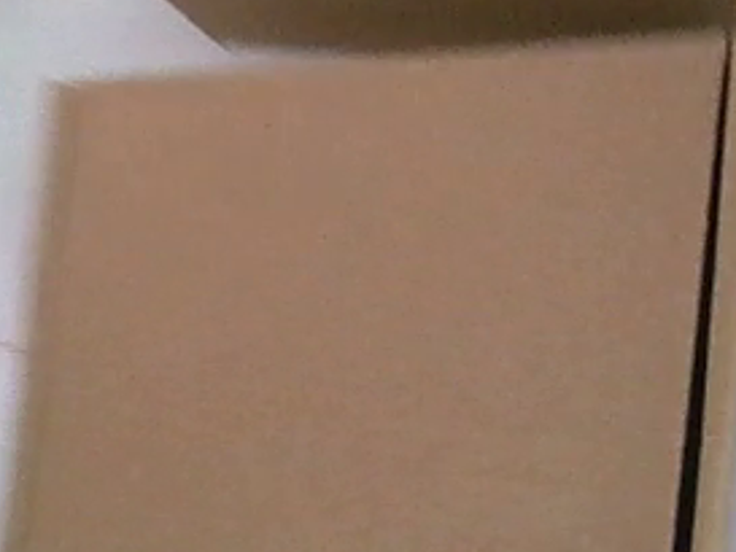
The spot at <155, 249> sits 0.24 m from the camera.
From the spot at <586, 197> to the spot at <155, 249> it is 0.09 m.
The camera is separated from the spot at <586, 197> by 0.20 m.
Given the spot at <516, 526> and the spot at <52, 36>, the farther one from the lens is the spot at <52, 36>.
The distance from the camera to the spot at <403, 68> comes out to 0.22 m.
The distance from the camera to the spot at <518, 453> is 0.20 m.
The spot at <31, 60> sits 0.32 m from the camera.
